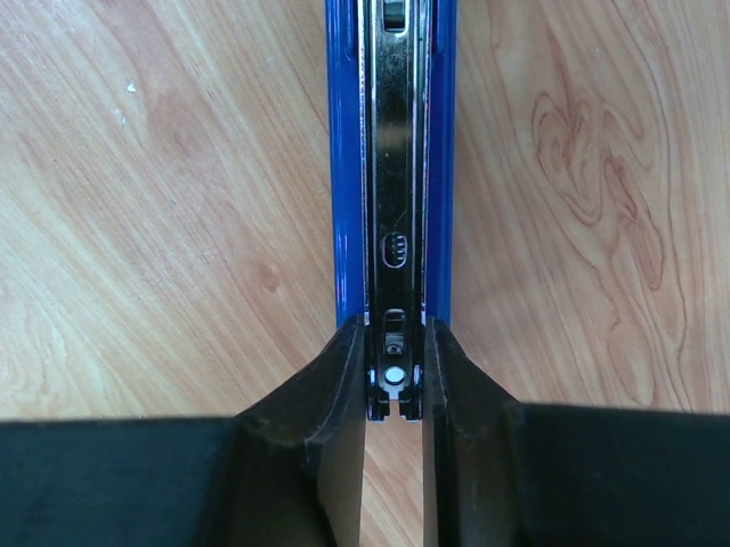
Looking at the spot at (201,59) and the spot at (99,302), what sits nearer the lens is the spot at (201,59).
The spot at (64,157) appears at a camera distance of 14 cm.
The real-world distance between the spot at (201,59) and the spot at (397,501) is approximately 17 cm.
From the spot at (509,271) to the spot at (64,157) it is 14 cm.
